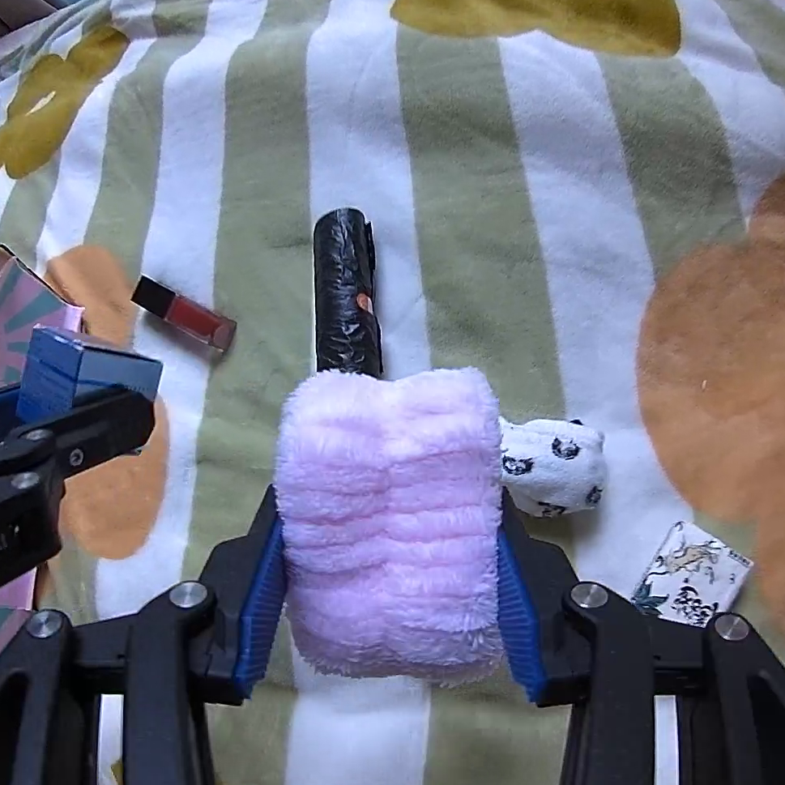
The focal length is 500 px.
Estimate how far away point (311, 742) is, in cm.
19.5
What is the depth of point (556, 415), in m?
0.243
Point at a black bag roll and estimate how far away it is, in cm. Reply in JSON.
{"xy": [349, 345], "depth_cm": 25.6}
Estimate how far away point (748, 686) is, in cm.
4.8
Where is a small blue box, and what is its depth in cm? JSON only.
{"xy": [66, 367], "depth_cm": 11.7}
